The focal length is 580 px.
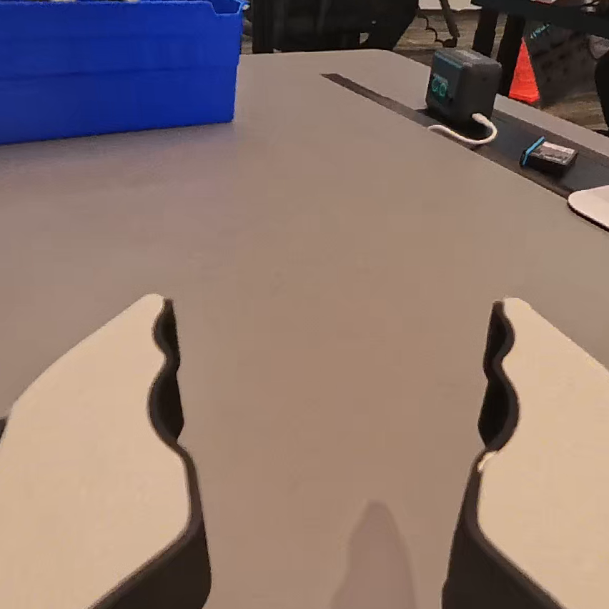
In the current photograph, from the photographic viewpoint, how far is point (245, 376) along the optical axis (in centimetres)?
26.8

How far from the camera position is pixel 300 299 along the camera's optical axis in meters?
0.32

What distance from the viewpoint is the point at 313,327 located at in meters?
0.30

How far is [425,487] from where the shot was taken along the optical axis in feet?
0.72

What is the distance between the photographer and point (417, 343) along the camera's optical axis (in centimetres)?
29.4

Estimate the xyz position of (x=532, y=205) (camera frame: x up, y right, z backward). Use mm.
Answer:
(75, 181, -449)

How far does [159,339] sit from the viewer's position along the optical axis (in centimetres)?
11.0

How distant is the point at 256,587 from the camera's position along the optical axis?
0.18 metres

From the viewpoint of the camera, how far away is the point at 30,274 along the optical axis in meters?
0.33

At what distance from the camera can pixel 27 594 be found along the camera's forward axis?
64mm
